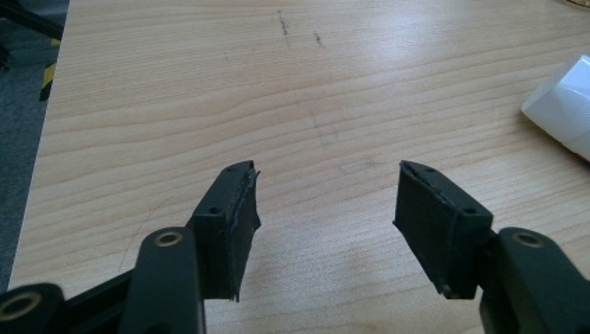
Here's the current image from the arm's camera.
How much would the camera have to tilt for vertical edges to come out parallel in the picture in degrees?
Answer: approx. 59°
